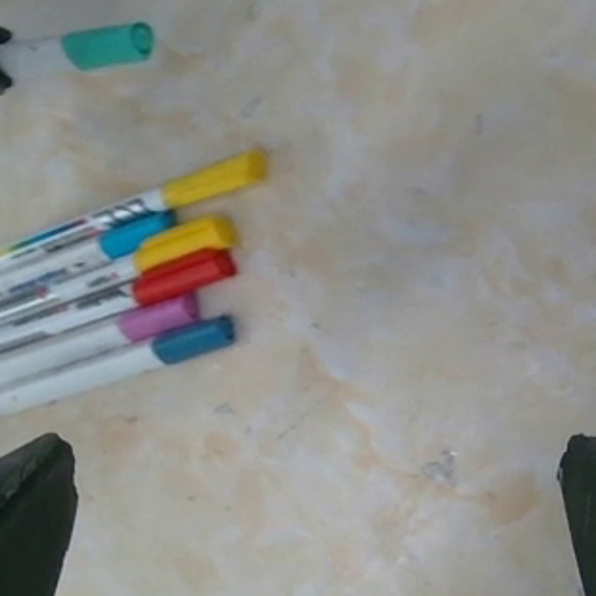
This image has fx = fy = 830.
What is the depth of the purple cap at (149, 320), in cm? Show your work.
Physical size ≈ 3.3 cm
Edges: (121, 330), (198, 305)
Apparent size = √((198 − 121)² + (330 − 305)²) = 81 px
Distance = focal length × physical size / apparent size = 830 × 3.3 / 81 = 33.8 cm
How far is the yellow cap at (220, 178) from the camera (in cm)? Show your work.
Physical size ≈ 4.2 cm
Edges: (166, 199), (266, 161)
Apparent size = √((266 − 166)² + (199 − 161)²) = 107 px
Distance = focal length × physical size / apparent size = 830 × 4.2 / 107 = 32.6 cm
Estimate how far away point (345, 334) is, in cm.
29.8
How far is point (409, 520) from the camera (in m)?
0.28
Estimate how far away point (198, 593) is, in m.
0.31
